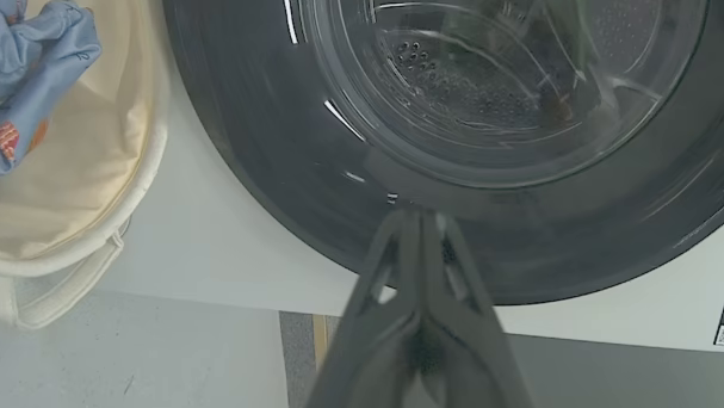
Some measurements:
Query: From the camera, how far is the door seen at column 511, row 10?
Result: 18.7 inches.
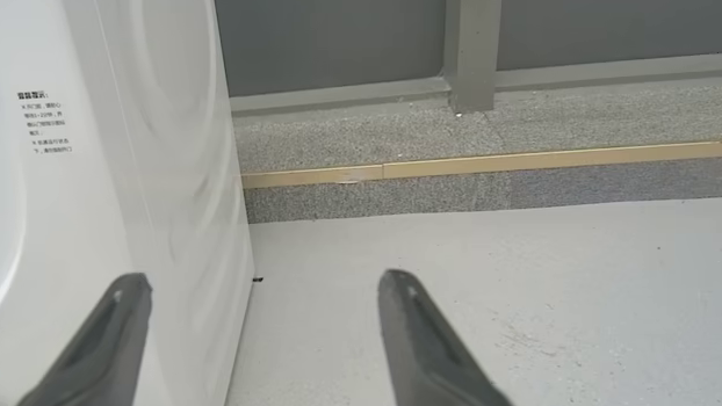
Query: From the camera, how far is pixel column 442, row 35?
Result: 55.3 inches.
